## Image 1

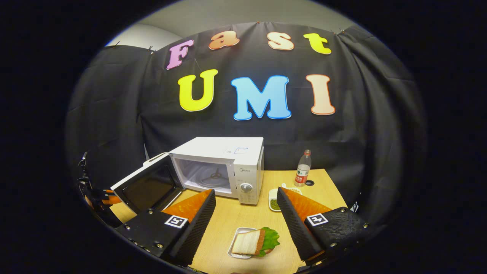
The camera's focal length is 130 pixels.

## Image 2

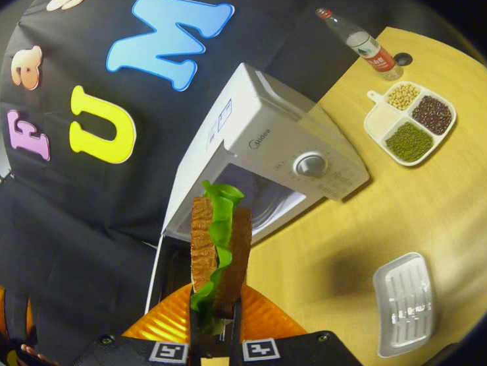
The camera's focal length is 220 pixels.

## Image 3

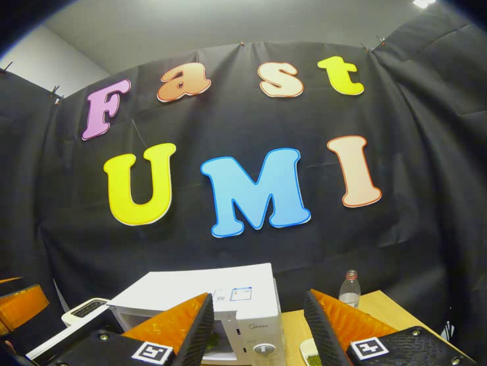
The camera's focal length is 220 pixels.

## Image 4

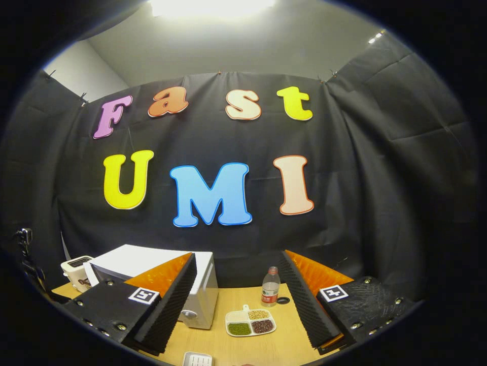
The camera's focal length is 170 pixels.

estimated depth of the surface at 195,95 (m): 0.73
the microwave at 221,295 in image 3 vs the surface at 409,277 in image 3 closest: microwave at 221,295 in image 3
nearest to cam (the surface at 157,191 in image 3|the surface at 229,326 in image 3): surface at 229,326 in image 3
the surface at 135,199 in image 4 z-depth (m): 0.61
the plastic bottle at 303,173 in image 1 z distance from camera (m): 0.52
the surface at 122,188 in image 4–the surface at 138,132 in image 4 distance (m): 0.32
